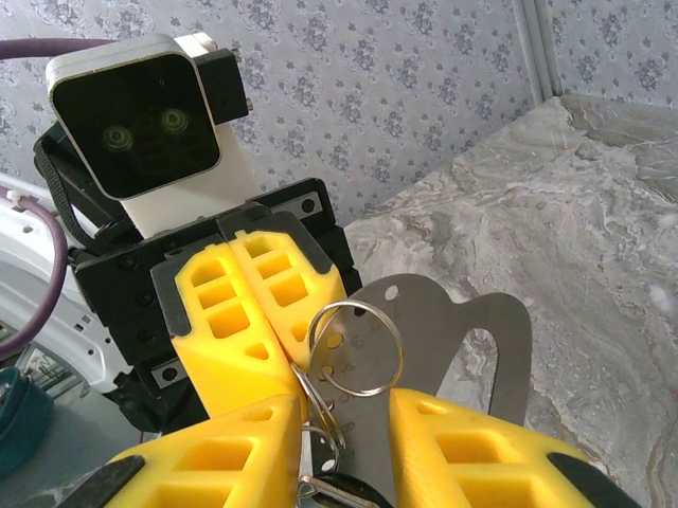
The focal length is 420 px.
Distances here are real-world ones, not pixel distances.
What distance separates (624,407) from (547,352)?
0.254ft

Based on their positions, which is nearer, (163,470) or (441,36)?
(163,470)

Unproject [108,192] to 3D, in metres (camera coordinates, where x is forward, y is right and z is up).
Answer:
(0.139, -0.078, 0.021)

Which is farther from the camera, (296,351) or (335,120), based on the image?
(335,120)

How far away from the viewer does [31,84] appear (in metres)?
0.572

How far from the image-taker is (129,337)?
0.504 ft

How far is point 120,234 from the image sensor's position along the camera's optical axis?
8.61 inches

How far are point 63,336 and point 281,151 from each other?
0.437m

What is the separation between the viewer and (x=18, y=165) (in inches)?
23.96

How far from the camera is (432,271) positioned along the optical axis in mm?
554

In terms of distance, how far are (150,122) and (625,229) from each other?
0.498m

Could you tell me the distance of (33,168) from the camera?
61.6 cm

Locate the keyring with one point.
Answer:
(400, 349)

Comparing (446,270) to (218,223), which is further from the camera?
(446,270)

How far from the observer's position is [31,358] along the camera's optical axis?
0.779 metres

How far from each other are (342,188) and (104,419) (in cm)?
55.4

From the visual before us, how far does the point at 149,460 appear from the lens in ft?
0.209

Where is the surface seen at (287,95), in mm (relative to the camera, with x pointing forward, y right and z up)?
(676, -87, 260)
